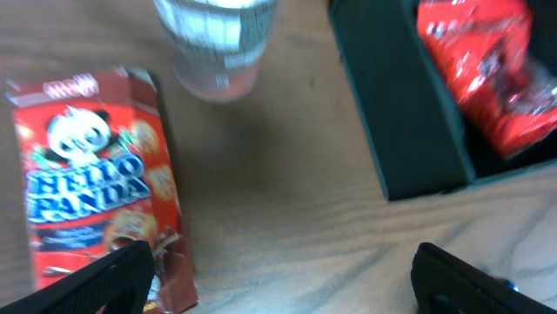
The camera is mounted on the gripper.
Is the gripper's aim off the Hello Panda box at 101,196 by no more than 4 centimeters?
No

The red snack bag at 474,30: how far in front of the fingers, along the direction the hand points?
20.5 centimeters

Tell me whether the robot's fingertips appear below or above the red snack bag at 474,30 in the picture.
Below

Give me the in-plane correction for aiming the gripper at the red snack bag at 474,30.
Right 17.6 centimeters; up 6.3 centimeters

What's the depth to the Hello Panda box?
14.5 centimeters

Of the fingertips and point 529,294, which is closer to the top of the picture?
The fingertips

